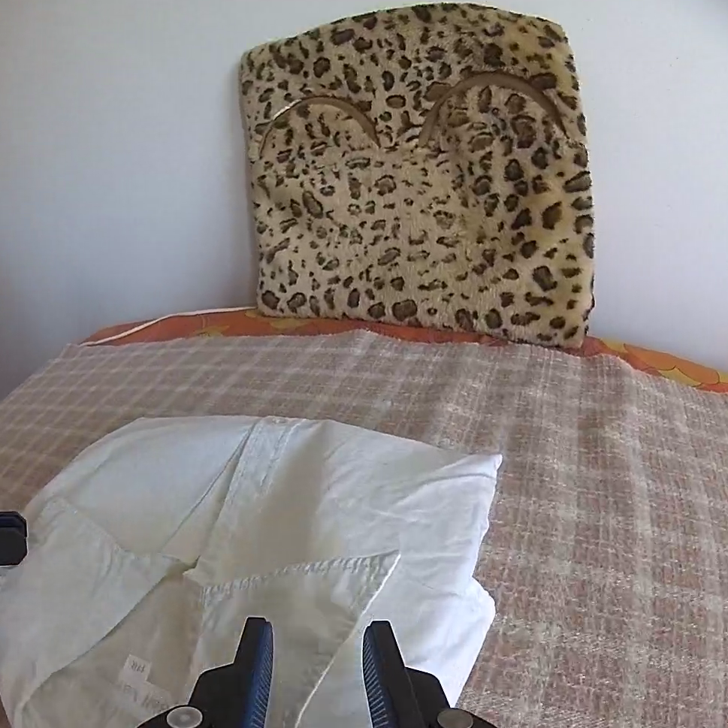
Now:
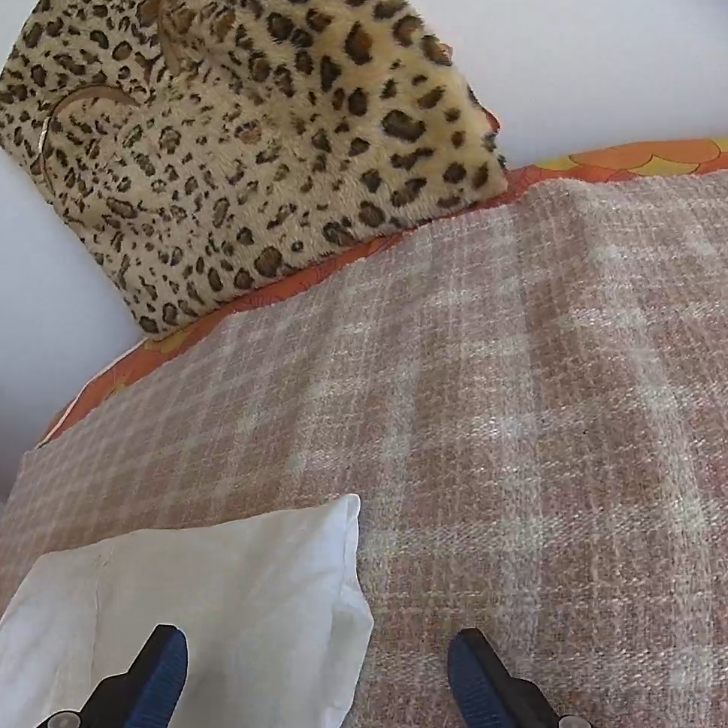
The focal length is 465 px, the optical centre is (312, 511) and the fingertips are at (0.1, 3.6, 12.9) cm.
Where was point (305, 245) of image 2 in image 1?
[438, 313]
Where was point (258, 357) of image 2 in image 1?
[389, 368]
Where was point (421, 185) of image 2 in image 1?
[534, 319]
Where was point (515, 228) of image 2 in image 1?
[582, 373]
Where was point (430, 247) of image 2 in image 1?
[527, 359]
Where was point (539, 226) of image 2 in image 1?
[597, 379]
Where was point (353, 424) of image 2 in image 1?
[469, 434]
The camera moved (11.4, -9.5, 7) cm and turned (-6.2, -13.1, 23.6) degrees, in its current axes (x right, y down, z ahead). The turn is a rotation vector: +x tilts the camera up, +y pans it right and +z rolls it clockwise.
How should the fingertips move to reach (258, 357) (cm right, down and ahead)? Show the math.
Same point in image 1: (389, 368)
Lens distortion: small
With the camera's turn undone = (389, 368) rotated by (6.2, 13.1, -23.6) degrees = (424, 259)
Shift in x = 424 − 258 = 166 px
Pixels from centre = 424 − 312 = 112 px
Depth = (focal length × move right − pixels from centre × move ahead) / shift = (465 × 11.4 − 112 × 7) / 166 = (5301 − 784) / 166 = 4517 / 166 = 27.2 cm
Right of the camera ≈ -3.3 cm
Down from the camera ≈ -9.4 cm
Offset = (right, down, depth) − fingertips = (-3.3, -9.4, 27.2) − (0.1, 3.6, 12.9) = (-3.4, -13.0, 14.3) cm
Between the fingers? no
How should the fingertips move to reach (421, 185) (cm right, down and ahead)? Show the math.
Same point in image 1: (534, 319)
Lens distortion: too large to triangulate
Estimated depth ≈ 21.7 cm
Right of the camera ≈ 6.3 cm
Down from the camera ≈ -19.1 cm
Offset = (right, down, depth) − fingertips = (6.3, -19.1, 21.7) − (0.1, 3.6, 12.9) = (6.2, -22.7, 8.8) cm
Between the fingers? no
